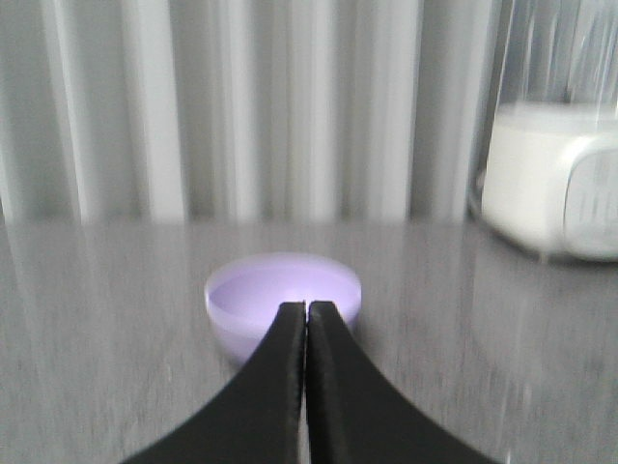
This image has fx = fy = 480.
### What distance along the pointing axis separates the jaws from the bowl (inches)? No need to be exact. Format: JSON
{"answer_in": 12}

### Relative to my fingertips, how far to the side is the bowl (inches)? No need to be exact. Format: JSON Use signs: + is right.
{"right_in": -2}

